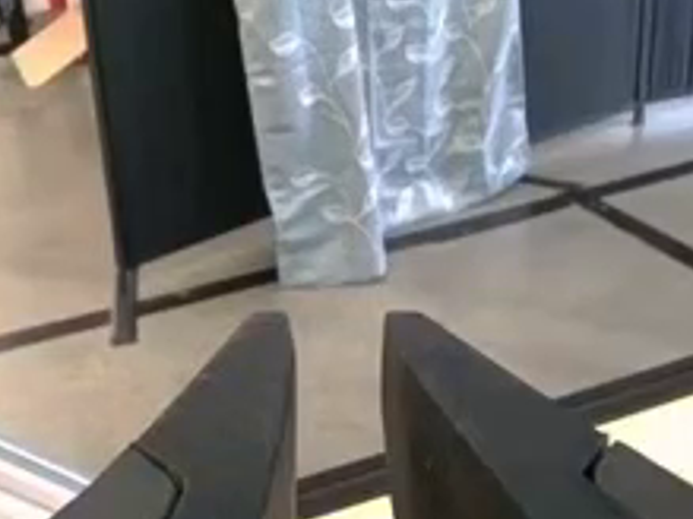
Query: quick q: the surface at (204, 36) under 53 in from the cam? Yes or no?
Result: no
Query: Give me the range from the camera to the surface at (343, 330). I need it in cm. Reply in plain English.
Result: Along the camera's viewing axis, the surface at (343, 330) is 211 cm out.
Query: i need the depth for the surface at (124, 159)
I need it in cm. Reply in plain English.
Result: From where the picture was taken, the surface at (124, 159) is about 217 cm away.
